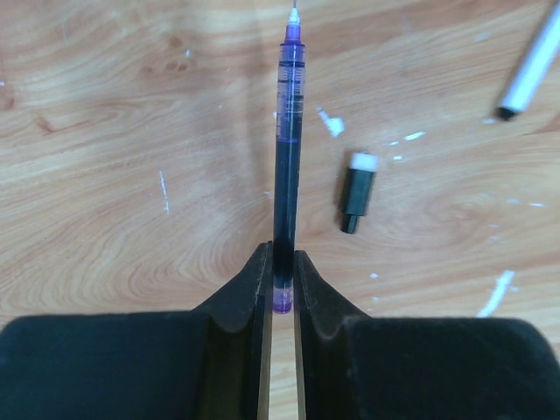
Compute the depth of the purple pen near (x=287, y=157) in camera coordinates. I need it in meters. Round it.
approx. 0.13 m
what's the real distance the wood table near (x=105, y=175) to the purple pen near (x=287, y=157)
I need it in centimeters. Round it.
approx. 11 cm
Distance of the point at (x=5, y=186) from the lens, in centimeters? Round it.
approx. 18 cm
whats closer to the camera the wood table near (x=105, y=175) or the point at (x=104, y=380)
the point at (x=104, y=380)
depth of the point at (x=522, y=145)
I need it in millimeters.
approx. 174 mm
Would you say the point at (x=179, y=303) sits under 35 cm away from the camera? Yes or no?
yes
